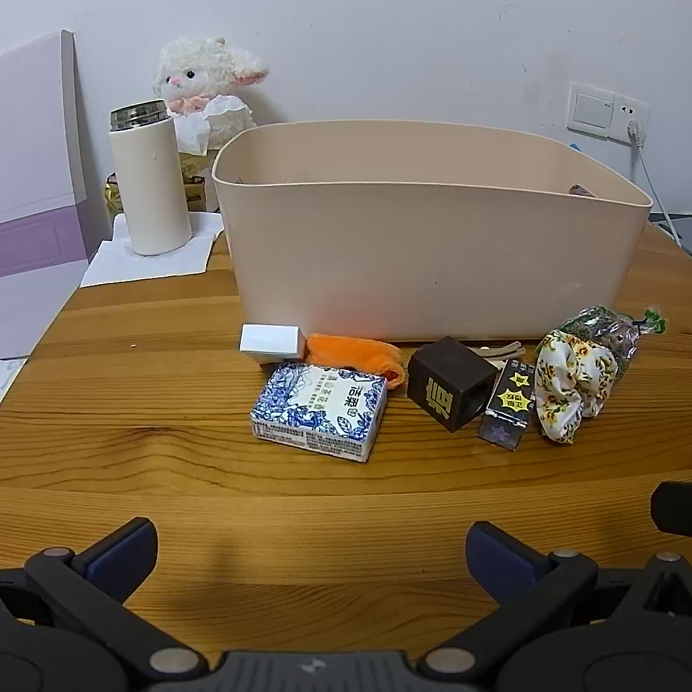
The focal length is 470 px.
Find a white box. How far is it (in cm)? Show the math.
Location: (314, 408)
Opposite edges: (260, 394), (380, 421)
Size in the image = √((380 − 260)² + (421 − 394)²) = 123 px
Actual size ≈ 6.6 cm
Distance = focal length × actual size / size in the image = 470 × 6.6 / 123 = 25.2 cm
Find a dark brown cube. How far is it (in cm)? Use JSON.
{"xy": [450, 382], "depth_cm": 24.3}
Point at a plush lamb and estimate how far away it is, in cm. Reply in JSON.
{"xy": [198, 72], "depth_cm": 48.4}
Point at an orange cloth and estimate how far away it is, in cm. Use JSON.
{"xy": [370, 357], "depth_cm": 26.5}
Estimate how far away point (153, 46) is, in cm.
52.5
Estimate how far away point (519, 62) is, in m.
0.540
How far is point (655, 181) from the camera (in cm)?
65.1
